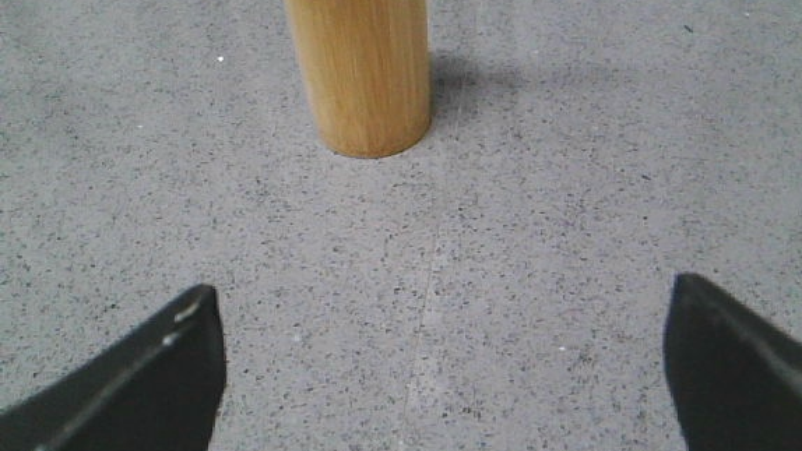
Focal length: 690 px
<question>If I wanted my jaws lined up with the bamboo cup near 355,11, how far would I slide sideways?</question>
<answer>left: 5.1 cm</answer>
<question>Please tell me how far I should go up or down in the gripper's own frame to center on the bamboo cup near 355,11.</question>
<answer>up: 0.8 cm</answer>
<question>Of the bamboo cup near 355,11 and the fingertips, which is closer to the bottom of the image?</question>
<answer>the fingertips</answer>
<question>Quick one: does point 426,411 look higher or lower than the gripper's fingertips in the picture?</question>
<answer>lower</answer>
